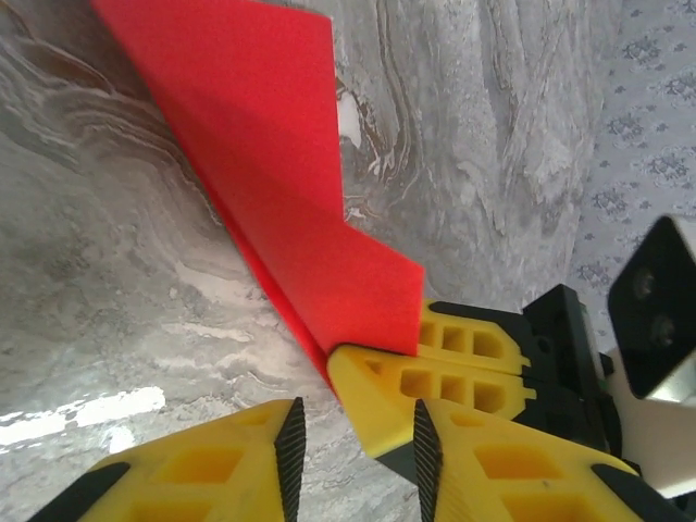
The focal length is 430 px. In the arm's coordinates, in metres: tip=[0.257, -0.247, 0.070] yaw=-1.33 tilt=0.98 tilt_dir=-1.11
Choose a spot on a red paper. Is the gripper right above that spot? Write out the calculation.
Red paper: at (237, 71)
Going straight down, the gripper lands at: (196, 350)
Error right in the picture ~ 0.014 m
Error up in the picture ~ 0.077 m
Picture right, in the arm's axes = (cos(yaw), sin(yaw)) = (cos(-1.33), sin(-1.33)) = (0.238, -0.971)
Picture up, in the arm's axes = (-sin(yaw), cos(yaw)) = (0.971, 0.238)
Move = error right * picture right + error up * picture up = 0.014 * (0.238, -0.971) + 0.077 * (0.971, 0.238) = (0.078, 0.005) m
New position = tip + move = (0.257, -0.247) + (0.078, 0.005) = (0.335, -0.242) m
Distance to move = sqrt(0.078**2 + 0.005**2) = 0.078 m
Lined up (within 0.02 m)? 0.078 >= 0.02, so no
